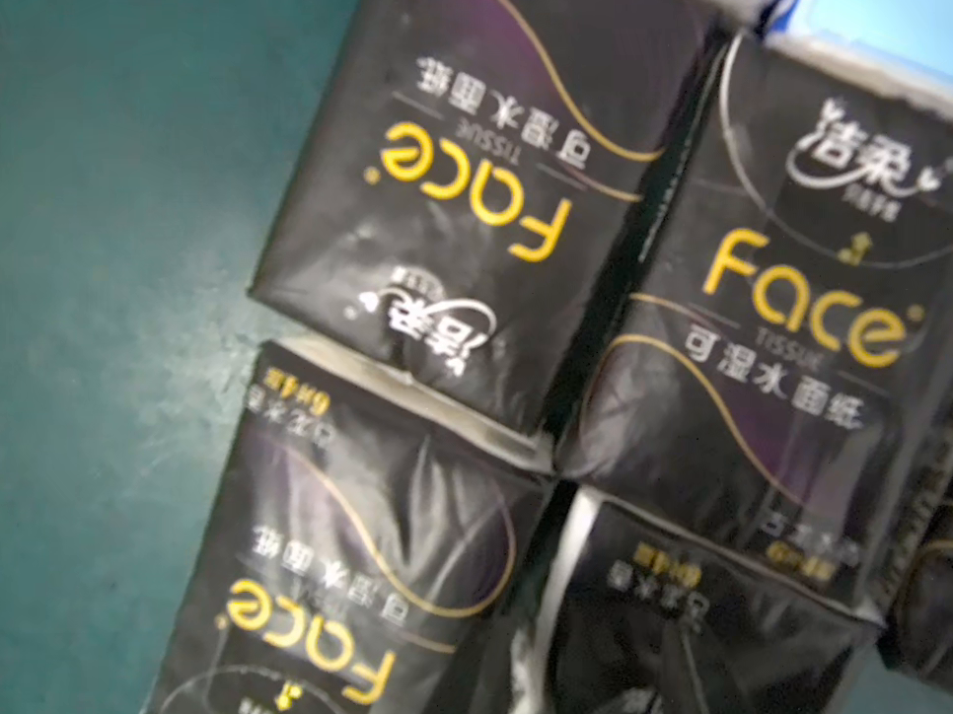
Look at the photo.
Exceeds 1 in in width: the black tissue packet near <849, 233>? Write 1 for yes and 0 for no.
Answer:
1
Estimate the distance between the camera and the black tissue packet near <849, 233>. Answer in inches. Leave out the unit.
Answer:
3.4
